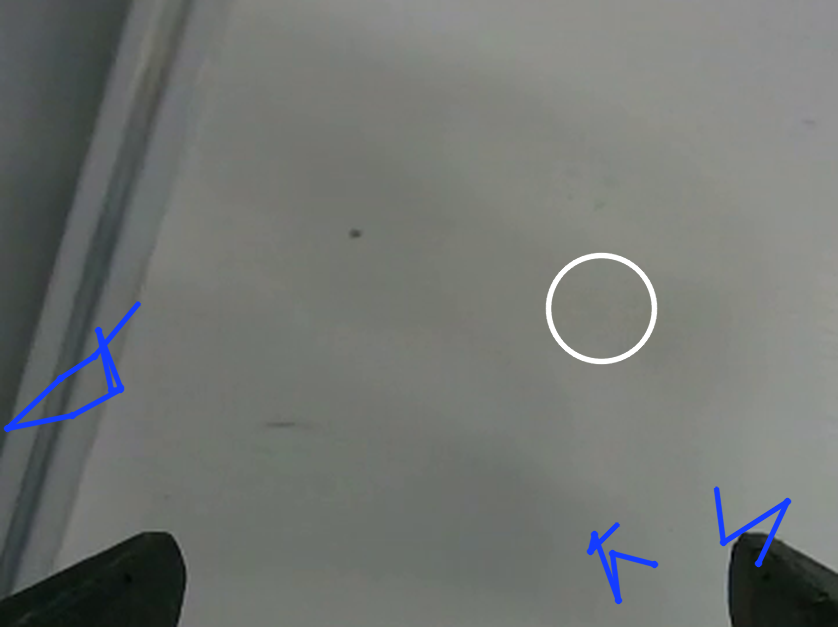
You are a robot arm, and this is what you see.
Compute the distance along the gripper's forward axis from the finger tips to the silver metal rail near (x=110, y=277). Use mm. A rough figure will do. 125
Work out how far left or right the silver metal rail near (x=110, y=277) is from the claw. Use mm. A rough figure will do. 104 to the left
